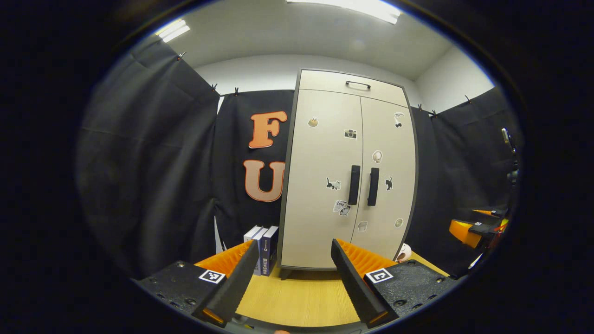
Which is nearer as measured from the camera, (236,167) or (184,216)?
(184,216)

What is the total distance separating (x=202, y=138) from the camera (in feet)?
2.941

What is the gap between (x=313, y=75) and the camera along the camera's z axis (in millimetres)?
542

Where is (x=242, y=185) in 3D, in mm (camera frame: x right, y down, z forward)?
(-406, 139, 1072)

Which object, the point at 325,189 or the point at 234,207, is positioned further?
the point at 234,207

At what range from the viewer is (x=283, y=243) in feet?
1.634

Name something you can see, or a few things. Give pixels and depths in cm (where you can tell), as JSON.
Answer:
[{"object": "dark vertical handle", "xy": [354, 184], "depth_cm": 45.7}, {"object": "wooden table", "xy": [302, 297]}]

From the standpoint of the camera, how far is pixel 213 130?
103.2cm

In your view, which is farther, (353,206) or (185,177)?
(185,177)

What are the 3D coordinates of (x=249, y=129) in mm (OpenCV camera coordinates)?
(-362, -350, 1079)

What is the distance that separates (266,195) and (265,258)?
0.565 metres

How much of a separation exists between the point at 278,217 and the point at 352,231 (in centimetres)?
68.5

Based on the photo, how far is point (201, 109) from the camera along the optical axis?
33.20 inches

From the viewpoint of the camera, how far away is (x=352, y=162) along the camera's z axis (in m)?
0.498

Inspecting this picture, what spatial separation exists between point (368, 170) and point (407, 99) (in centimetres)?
50.3

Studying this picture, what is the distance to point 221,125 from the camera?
1.064 meters

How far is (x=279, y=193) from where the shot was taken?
1.045 metres

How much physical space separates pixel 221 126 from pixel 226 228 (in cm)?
95.5
